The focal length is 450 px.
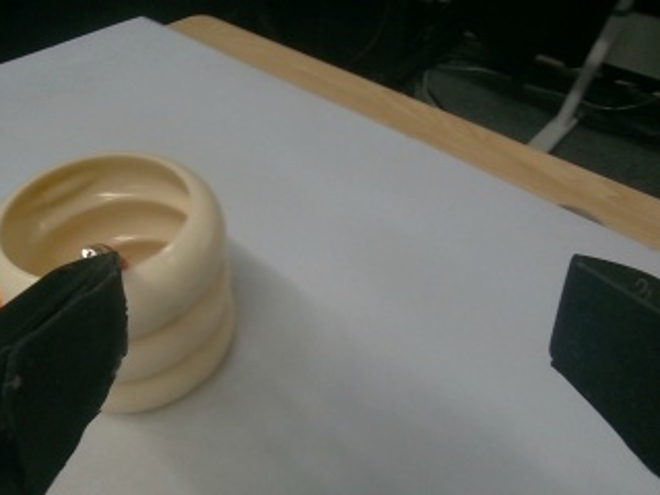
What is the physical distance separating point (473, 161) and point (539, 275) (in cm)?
15.5

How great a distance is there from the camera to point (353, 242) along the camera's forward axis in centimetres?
31.8

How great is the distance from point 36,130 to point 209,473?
13.45 inches

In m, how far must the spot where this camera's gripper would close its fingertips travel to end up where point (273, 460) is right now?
0.143

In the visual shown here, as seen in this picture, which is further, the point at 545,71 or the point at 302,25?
the point at 545,71

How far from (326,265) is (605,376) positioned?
22.8cm

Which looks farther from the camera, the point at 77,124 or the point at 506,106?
the point at 506,106

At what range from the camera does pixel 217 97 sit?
1.436ft

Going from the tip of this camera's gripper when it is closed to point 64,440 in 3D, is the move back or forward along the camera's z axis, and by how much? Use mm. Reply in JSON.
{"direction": "back", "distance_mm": 50}

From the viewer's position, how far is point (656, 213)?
1.305 feet

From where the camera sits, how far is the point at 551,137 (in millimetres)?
1592

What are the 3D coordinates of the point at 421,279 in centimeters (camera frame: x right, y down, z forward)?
(6.0, 2.1, 30.1)

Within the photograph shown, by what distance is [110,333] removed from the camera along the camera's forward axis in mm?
75

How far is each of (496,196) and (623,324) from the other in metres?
0.307

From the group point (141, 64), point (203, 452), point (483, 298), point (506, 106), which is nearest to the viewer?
point (203, 452)

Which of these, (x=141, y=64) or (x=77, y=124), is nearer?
(x=77, y=124)

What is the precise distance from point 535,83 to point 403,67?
56.3cm

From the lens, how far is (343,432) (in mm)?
227

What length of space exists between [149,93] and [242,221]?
0.209m

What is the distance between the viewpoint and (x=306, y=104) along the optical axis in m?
0.441

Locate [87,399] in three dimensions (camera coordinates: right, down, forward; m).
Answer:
(-0.039, 0.024, 0.069)

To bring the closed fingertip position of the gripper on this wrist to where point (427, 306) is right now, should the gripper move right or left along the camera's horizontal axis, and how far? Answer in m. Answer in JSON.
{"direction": "right", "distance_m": 0.061}

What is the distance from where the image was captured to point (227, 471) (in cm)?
20.9

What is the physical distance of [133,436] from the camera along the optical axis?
21.4 cm

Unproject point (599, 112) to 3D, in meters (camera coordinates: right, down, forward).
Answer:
(1.016, -0.513, 1.782)

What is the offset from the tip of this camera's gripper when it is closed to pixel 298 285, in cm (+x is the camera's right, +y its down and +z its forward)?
(-2.0, 1.8, 17.5)

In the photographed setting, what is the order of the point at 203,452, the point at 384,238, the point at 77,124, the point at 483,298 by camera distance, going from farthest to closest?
the point at 77,124 > the point at 384,238 > the point at 483,298 > the point at 203,452
